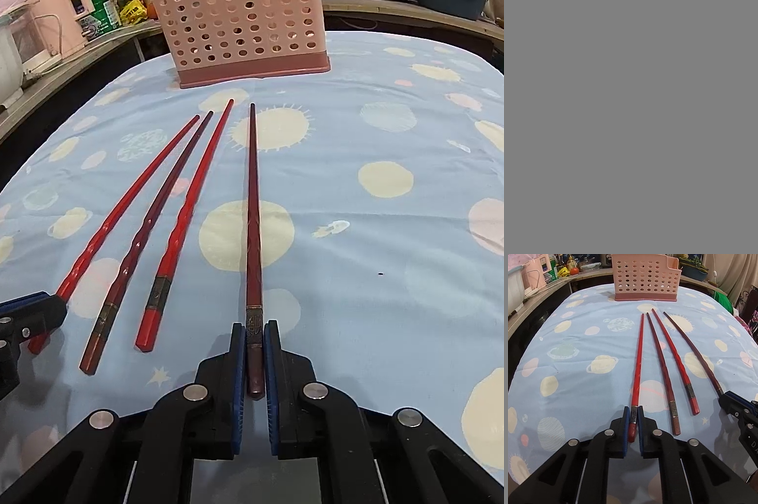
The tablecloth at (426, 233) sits 144 mm from the camera.
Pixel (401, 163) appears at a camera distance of 179 mm.
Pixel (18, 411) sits 122 mm from the camera.
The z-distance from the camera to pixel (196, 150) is 232 mm.
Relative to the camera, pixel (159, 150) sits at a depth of 247 mm.
